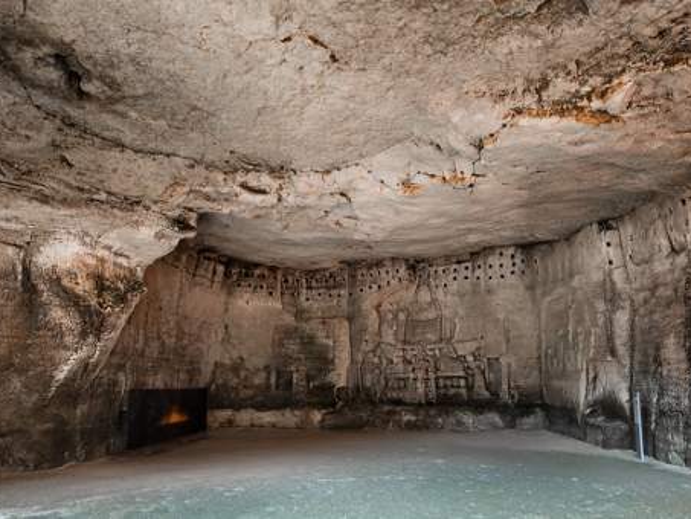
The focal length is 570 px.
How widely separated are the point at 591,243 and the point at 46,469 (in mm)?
7806

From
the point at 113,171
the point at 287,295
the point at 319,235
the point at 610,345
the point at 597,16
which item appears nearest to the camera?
the point at 597,16

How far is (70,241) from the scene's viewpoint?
722 centimetres

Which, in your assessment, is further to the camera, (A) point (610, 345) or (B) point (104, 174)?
(A) point (610, 345)

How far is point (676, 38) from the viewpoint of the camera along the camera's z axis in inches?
162

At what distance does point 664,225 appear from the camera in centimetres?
682

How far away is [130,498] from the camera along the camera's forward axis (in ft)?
17.1

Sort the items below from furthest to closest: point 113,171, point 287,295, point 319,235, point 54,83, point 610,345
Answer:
1. point 287,295
2. point 319,235
3. point 610,345
4. point 113,171
5. point 54,83

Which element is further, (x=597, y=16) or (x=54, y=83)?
(x=54, y=83)

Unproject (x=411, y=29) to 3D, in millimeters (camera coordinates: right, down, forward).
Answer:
(483, -1674, 4119)

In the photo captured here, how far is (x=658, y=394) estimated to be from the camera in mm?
6547

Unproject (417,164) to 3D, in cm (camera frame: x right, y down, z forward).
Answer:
(83, -110, 649)

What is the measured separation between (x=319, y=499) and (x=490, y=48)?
157 inches

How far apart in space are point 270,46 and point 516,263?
722cm

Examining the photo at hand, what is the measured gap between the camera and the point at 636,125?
518 cm

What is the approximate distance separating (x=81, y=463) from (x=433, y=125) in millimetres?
5981

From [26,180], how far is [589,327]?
749cm

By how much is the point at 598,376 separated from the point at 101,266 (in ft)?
22.8

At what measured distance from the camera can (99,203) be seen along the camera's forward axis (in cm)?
691

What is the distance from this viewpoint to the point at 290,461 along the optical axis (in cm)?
707

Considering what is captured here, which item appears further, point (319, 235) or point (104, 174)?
point (319, 235)

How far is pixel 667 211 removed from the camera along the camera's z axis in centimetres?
678

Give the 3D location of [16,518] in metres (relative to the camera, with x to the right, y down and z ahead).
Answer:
(-2.56, 2.02, 4.67)
